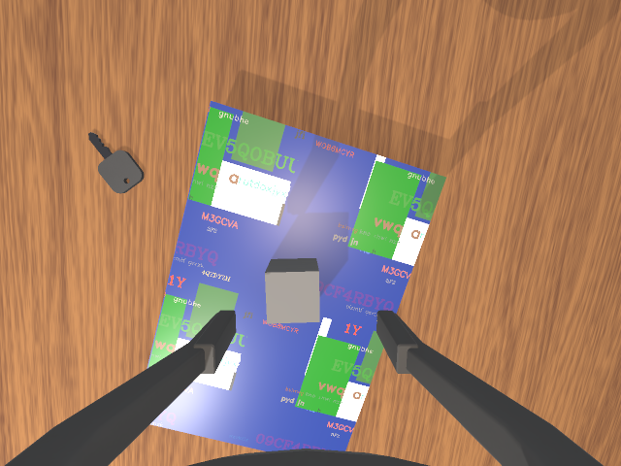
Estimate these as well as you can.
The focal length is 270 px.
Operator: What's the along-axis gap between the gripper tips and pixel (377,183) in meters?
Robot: 0.053 metres
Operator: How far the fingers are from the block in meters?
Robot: 0.025 metres
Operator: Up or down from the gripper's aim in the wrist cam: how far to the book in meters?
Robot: up by 0.047 metres
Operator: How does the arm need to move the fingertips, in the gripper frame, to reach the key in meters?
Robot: left by 0.132 metres, up by 0.079 metres, forward by 0.071 metres
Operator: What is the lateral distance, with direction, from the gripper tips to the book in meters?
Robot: left by 0.013 metres
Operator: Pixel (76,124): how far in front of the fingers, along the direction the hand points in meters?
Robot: 0.073 metres
